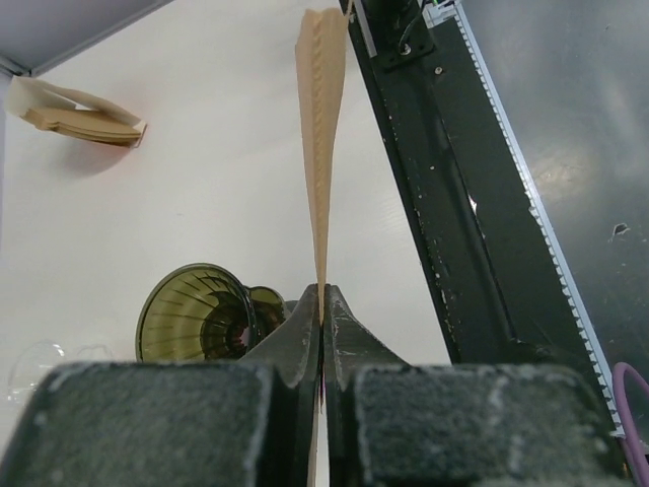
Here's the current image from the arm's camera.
- depth separation the surface at 562,20 to the surface at 79,184: 21.8 cm.
